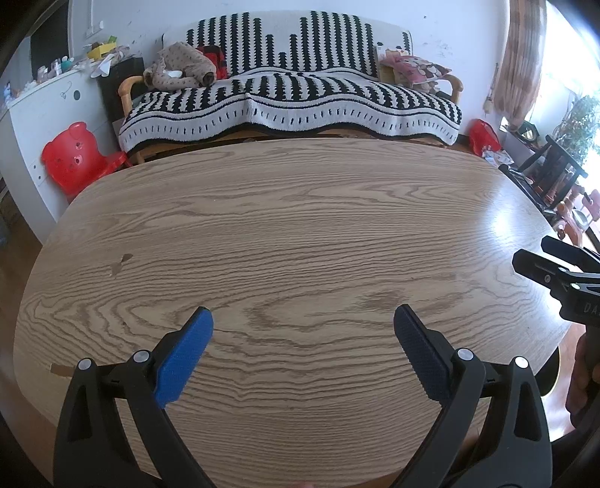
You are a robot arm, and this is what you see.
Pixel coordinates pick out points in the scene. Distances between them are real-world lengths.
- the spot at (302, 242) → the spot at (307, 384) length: 6.1 inches
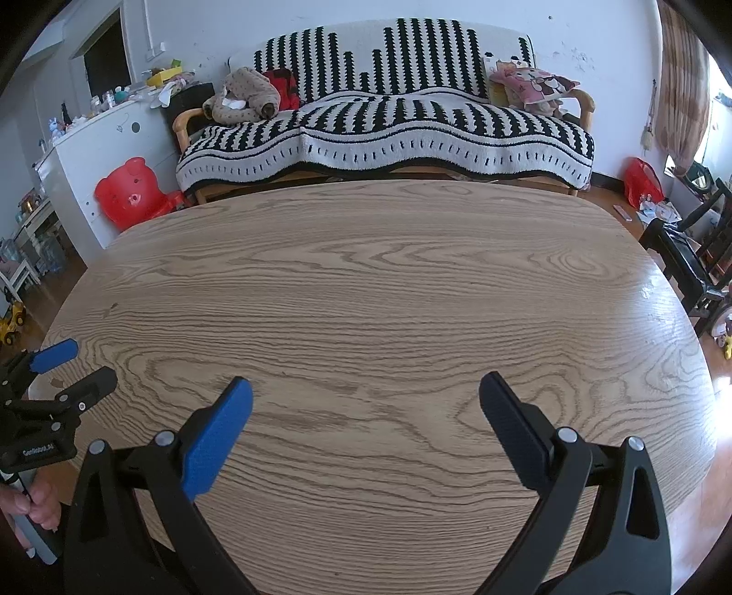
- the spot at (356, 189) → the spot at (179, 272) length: 12.2 inches
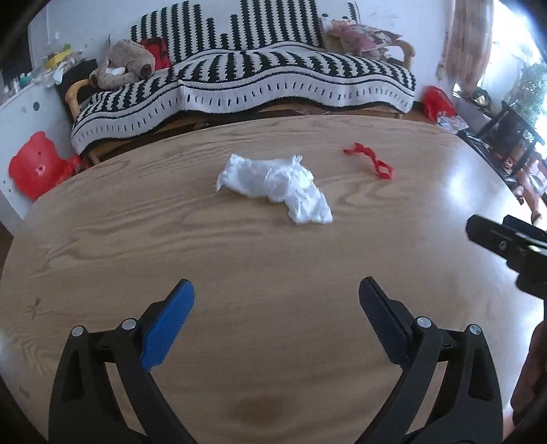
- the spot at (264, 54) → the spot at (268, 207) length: 32.8 inches
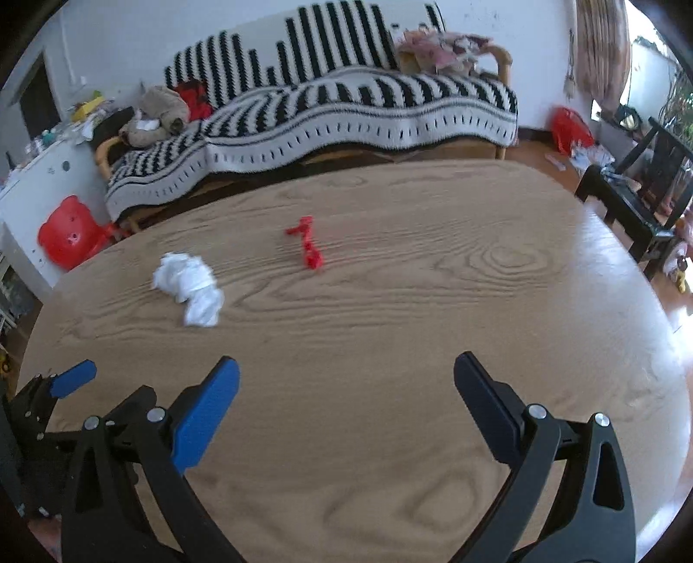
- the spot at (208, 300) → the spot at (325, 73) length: 46.8 inches
